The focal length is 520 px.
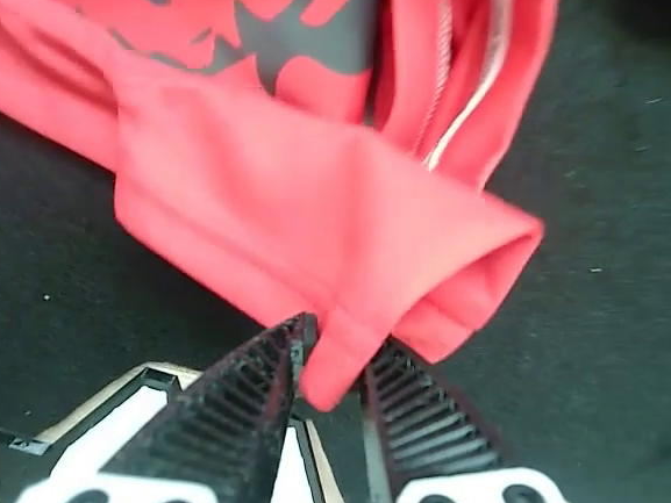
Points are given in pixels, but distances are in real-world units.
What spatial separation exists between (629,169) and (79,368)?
22.3 centimetres

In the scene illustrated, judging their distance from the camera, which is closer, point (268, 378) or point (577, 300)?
point (268, 378)

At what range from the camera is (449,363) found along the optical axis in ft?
0.71

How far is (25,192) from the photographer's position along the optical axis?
18.8 centimetres

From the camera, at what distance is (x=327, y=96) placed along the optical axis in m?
0.17

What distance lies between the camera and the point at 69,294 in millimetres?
202

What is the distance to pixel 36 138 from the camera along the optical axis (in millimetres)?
182

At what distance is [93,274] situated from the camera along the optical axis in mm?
199

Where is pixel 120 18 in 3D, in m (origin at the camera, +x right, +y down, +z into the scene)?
(-0.065, -0.071, 0.162)

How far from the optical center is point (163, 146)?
0.15 metres

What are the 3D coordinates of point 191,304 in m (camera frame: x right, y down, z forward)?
(-0.056, 0.021, 0.204)

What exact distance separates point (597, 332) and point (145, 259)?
181 millimetres

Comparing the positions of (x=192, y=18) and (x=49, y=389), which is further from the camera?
(x=49, y=389)

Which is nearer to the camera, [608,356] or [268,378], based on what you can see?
[268,378]

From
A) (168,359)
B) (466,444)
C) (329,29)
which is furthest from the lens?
(168,359)

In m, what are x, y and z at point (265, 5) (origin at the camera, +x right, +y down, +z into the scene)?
(-0.021, -0.076, 0.164)

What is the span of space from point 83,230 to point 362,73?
114 millimetres

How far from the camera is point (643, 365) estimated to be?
0.22 m

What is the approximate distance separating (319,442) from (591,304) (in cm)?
12.6

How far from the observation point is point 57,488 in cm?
7.6

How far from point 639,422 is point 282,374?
192 millimetres

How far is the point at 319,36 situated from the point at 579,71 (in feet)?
0.29

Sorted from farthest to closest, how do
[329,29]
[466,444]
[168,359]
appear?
[168,359]
[329,29]
[466,444]
